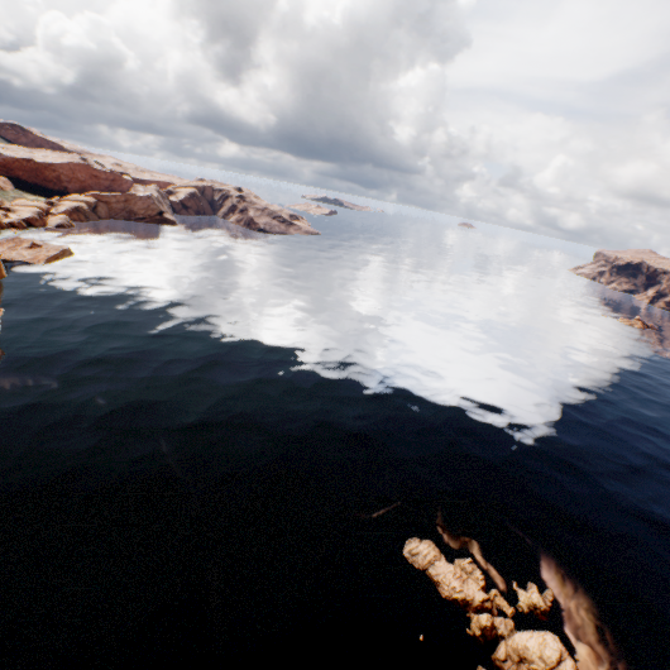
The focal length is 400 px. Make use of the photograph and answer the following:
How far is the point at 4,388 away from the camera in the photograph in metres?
36.1

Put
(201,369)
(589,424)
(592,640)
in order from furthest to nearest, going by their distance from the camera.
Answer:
(589,424), (201,369), (592,640)

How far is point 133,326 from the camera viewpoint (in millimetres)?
52305

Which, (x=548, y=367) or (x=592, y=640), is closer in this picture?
(x=592, y=640)

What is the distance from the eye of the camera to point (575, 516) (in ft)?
106

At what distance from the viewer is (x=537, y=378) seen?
59045mm

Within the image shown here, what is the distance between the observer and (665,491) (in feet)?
124

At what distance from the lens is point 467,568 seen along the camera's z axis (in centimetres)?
2497

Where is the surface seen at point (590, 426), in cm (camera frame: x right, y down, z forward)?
(3115, 1120, 4771)

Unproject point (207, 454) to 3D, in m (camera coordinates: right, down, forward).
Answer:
(-10.21, 9.70, 32.32)

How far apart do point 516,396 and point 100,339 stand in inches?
2037

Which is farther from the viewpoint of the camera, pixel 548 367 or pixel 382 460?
pixel 548 367

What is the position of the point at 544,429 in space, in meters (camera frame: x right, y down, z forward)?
(24.06, 10.87, 45.19)

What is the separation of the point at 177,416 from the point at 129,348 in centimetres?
1513

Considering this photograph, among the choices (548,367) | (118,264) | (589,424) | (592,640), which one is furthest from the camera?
(118,264)

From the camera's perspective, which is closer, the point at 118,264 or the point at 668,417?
the point at 668,417

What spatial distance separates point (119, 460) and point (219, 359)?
62.5 feet

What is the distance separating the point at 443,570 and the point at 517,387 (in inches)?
1424

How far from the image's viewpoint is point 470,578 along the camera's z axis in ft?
80.4

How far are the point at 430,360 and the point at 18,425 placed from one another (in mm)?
46994

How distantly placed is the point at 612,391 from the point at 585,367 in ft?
28.0

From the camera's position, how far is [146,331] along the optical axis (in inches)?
2028

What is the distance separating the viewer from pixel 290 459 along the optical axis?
3329cm
